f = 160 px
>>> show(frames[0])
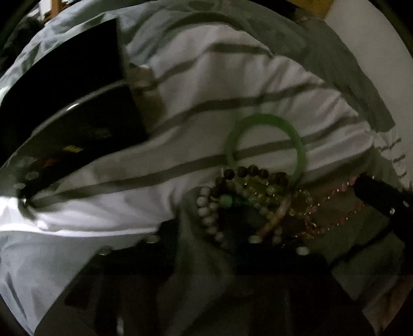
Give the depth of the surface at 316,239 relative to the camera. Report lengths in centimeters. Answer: 11.7
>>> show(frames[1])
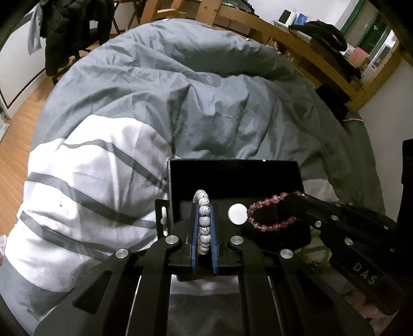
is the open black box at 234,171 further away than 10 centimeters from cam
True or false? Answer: True.
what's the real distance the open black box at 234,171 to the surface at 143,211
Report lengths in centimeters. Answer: 11.4
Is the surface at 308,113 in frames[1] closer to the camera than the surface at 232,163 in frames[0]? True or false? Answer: False.
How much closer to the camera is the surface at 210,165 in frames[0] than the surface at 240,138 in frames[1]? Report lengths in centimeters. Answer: 13.2
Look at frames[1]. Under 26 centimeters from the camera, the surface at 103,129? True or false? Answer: True.
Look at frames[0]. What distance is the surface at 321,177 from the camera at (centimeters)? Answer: 12.6
